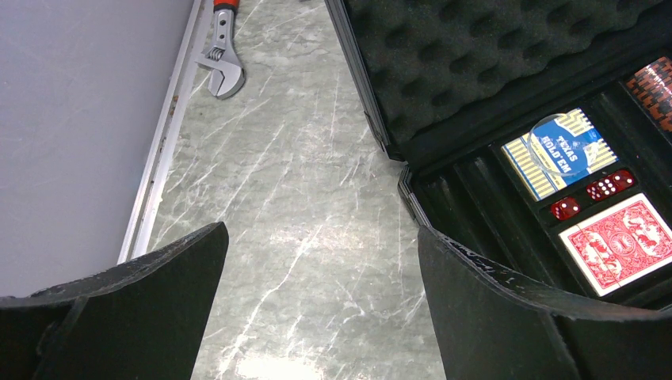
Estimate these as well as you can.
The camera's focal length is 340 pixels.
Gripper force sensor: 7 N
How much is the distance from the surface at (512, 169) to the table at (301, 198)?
0.225 m.

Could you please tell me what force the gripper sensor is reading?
7 N

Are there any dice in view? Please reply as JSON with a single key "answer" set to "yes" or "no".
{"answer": "yes"}

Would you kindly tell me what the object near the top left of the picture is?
It is an adjustable wrench.

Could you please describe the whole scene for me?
An open black case with a foam-lined lid sits on a grey marbled surface, holding playing cards, red dice and a blue and yellow Texas Hold'em pack. An adjustable wrench lies near the top left, beside a plain greyish panel. Two dark gripper fingers reach in from the bottom of the picture.

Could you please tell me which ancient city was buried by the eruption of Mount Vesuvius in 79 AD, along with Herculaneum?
The city was Pompeii.

